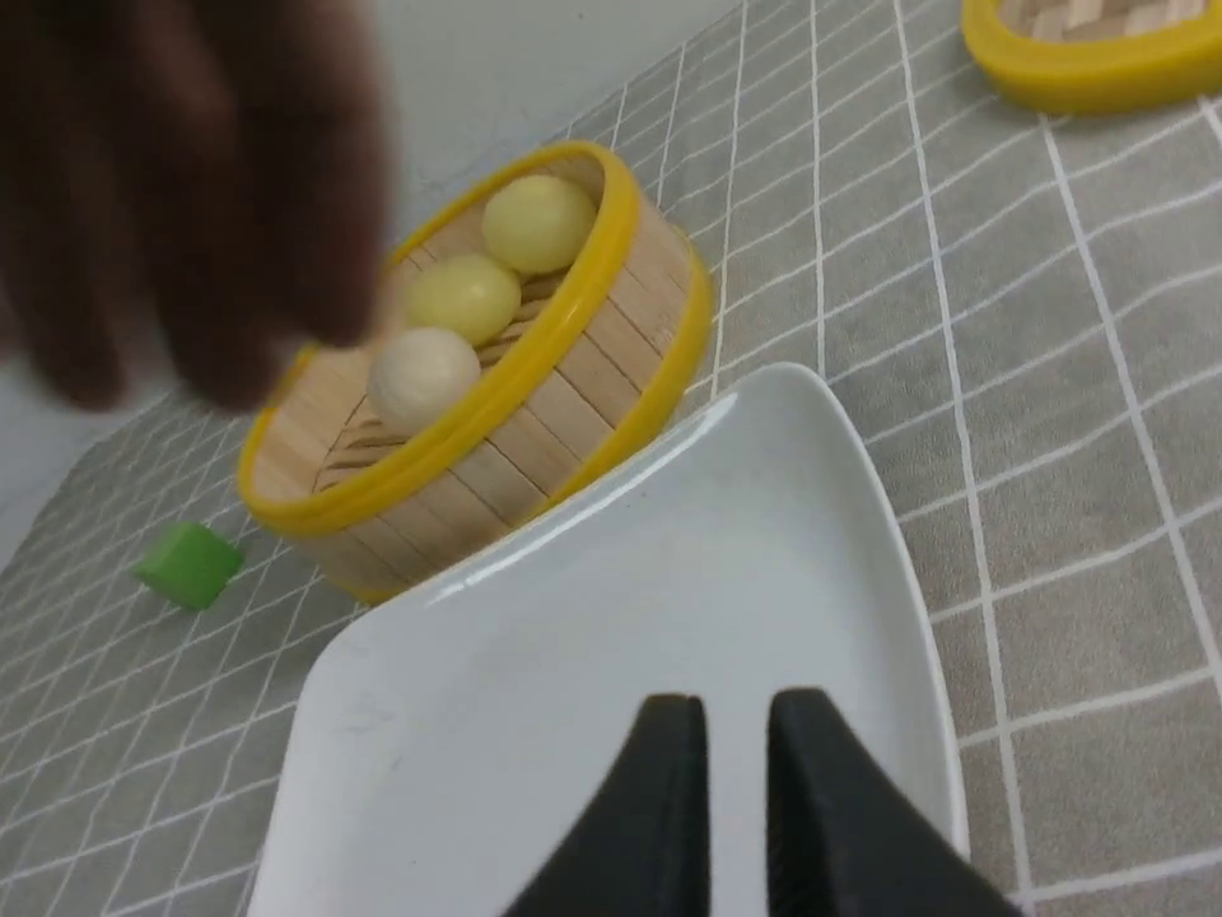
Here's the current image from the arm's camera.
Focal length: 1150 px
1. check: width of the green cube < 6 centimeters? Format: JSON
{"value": true}
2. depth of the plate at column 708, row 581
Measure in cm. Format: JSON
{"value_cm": 37.0}
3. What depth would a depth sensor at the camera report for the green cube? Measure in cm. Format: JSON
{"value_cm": 62.8}
